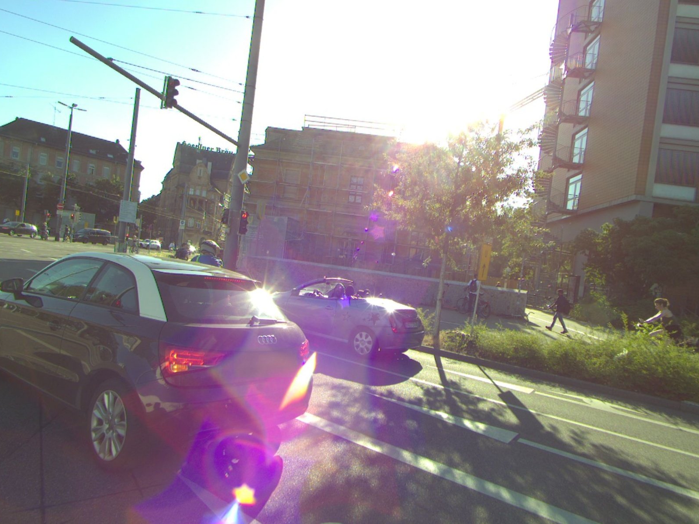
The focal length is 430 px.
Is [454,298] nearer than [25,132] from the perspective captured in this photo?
Yes

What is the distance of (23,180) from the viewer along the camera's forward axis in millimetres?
68497

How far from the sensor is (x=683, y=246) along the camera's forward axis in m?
23.3

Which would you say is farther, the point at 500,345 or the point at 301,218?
the point at 301,218

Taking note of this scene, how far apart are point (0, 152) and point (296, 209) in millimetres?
67532

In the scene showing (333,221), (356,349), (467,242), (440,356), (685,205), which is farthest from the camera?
(333,221)

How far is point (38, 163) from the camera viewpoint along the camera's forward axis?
78.8 metres

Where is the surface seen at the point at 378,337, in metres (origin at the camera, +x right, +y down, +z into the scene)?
(0.55, 1.37, 8.09)

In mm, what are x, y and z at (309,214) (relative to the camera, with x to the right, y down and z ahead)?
(-3677, -4239, 40155)

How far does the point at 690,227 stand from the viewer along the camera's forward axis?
76.9ft

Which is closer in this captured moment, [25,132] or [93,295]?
[93,295]

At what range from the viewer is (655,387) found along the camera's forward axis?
8.13 metres

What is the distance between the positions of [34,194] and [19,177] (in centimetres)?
520

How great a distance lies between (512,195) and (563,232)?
2750 cm

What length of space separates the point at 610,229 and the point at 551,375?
67.5ft

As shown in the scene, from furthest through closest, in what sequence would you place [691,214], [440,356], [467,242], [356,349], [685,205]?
[685,205], [691,214], [467,242], [440,356], [356,349]

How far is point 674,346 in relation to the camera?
344 inches

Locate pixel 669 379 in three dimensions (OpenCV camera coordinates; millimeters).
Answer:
(5877, 2083, 7919)

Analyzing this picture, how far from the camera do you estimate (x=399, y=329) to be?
322 inches

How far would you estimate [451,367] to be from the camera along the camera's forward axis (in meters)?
8.67

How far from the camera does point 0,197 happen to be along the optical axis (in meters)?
70.1

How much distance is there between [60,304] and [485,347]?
870 centimetres

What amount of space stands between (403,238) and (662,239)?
67.0 ft
